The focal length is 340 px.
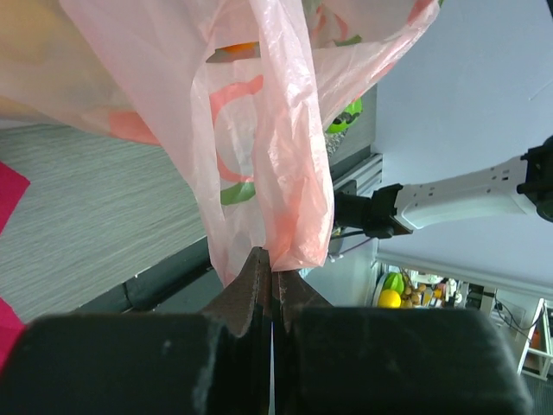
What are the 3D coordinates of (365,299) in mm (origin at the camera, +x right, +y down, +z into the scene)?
(250, 257, 967)

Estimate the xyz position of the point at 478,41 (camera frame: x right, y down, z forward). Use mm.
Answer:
(420, -352, 701)

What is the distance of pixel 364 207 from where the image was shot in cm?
61.2

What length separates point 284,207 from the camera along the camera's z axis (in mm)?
110

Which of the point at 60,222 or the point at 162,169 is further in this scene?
the point at 162,169

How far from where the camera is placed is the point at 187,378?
3.0cm

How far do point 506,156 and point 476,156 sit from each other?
5.9 cm

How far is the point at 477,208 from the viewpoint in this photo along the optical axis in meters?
0.474

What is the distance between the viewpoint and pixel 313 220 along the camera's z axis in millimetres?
108

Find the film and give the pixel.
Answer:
(259, 130)

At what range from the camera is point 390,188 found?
0.602 meters

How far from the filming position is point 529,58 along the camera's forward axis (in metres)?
0.667

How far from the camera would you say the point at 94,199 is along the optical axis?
0.869ft

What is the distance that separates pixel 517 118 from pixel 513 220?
0.751 feet

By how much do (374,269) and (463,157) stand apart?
1.300 feet

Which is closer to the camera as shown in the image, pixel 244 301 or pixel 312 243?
pixel 244 301

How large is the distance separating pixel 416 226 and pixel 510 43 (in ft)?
1.477
